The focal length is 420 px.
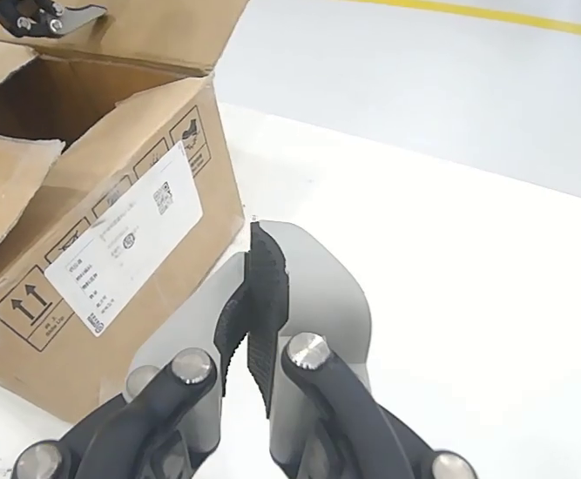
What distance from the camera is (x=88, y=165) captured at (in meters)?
0.25

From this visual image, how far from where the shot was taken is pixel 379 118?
1496mm

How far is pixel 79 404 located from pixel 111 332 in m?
0.06

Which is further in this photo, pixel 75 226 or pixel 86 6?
pixel 86 6

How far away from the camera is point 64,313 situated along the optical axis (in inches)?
9.47

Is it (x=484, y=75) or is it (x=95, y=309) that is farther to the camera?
(x=484, y=75)

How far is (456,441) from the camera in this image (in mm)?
279

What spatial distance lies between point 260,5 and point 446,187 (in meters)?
2.07

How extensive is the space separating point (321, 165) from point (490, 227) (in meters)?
0.18

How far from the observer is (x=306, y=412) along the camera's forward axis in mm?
83

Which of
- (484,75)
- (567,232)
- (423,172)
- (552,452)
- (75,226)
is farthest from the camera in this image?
(484,75)

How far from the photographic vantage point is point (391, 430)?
7.3cm

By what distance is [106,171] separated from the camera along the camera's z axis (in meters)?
0.24

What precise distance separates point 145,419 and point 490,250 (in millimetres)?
359

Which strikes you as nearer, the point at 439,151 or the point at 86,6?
the point at 86,6

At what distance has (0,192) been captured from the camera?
0.21m

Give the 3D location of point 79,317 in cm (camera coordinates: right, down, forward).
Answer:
(-13.4, 5.0, 25.1)

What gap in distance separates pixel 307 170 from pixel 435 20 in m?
1.77

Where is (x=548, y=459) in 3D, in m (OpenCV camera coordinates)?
(0.166, 0.142, 0.267)

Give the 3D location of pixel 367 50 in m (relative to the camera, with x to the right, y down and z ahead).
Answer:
(0.308, -0.778, 1.772)

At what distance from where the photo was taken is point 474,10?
189.8 centimetres

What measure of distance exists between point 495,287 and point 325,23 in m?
1.90

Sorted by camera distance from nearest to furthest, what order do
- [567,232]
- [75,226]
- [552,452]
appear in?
[75,226]
[552,452]
[567,232]
